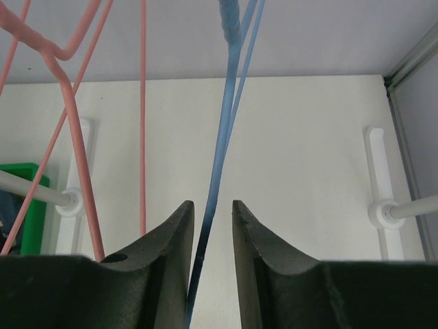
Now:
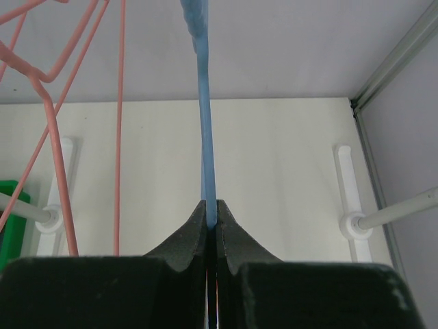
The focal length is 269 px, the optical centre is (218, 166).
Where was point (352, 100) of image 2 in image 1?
[385, 77]
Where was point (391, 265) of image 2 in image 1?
[423, 257]
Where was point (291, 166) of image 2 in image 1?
[317, 149]
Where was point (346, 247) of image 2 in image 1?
[375, 236]
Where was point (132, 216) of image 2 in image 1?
[152, 200]
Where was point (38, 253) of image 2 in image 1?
[59, 236]
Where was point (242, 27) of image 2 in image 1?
out of view
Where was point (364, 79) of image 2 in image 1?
[402, 54]
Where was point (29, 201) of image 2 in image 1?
[48, 184]
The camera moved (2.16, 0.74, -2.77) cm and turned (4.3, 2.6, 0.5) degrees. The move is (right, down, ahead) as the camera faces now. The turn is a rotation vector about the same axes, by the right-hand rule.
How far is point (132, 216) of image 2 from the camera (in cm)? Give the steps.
In image 1: (152, 200)
Lens distortion: small
Corrected for the turn = (152, 200) rotated by (-4.3, -2.6, -0.5) degrees = (138, 222)
Parallax in x = 138 - 132 = 6 px, too small to triangulate
Depth by eye ≈ 56.2 cm
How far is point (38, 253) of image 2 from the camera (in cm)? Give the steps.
In image 1: (59, 236)
Lens distortion: small
Corrected for the turn = (59, 236) rotated by (-4.3, -2.6, -0.5) degrees = (39, 262)
Parallax in y = 262 - 253 = 9 px, too small to triangulate
Depth by eye ≈ 51.0 cm
